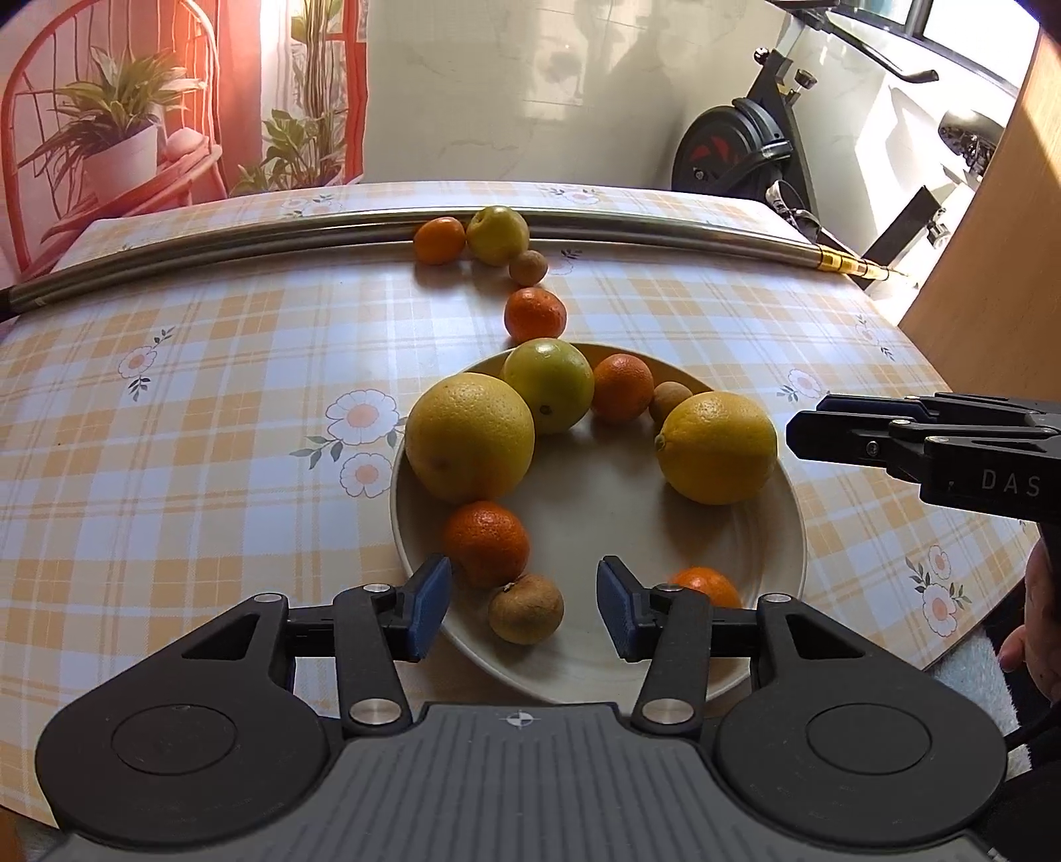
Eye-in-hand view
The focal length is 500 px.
1. Depth-wise, which is further back, the long metal pole or the green fruit at pixel x=550, y=384?
The long metal pole
2. Depth-wise, which is further back, the cream plate or the yellow-green fruit at pixel x=498, y=234?
The yellow-green fruit
3. Not the length, the width: how wide is the brown fruit at pixel x=526, y=607 (inches)?
1.1 inches
4. How far apart are the cream plate at pixel x=611, y=503 and the brown fruit at pixel x=526, y=607 in real space, point to point (inches)?
3.2 inches
